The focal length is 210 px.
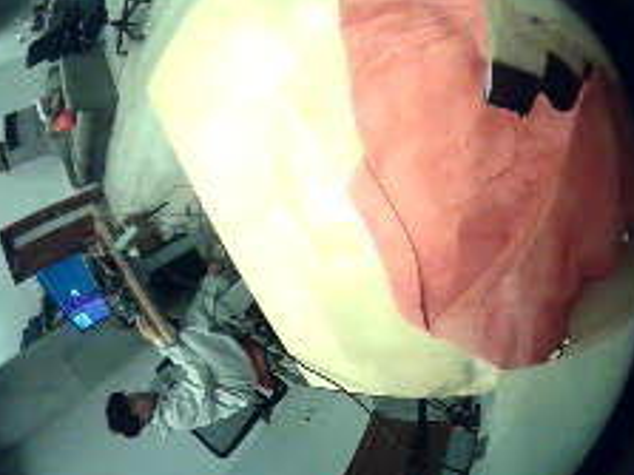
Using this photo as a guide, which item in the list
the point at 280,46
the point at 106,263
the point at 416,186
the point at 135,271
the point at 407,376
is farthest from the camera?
the point at 106,263

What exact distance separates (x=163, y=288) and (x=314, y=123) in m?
1.765

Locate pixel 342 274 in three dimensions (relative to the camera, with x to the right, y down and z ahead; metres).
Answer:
(0.035, 0.050, 0.289)

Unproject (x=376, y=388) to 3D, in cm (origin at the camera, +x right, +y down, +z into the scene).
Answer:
(12.9, 29.2, 36.5)

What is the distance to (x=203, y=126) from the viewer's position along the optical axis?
0.904 feet

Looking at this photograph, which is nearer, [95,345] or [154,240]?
[95,345]

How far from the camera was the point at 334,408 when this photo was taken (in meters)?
1.444

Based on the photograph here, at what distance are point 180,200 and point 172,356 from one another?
1.364m

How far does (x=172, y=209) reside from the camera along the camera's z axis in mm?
1735

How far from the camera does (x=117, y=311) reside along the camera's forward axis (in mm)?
1248

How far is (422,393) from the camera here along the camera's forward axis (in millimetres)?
322

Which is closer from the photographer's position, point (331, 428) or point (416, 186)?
point (416, 186)

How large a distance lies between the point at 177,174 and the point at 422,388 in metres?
1.960

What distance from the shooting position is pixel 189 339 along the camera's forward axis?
0.837m

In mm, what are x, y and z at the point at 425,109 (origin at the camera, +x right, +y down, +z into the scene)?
(81, -89, 133)

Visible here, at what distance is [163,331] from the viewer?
749mm

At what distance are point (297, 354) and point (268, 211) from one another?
1.039 feet

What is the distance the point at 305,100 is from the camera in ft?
0.687

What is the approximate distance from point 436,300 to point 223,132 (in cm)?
34.3

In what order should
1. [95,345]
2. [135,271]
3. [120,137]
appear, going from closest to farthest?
[135,271]
[95,345]
[120,137]

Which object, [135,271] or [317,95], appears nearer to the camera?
[317,95]

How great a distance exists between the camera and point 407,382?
0.325 m

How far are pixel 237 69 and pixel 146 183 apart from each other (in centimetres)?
235.7
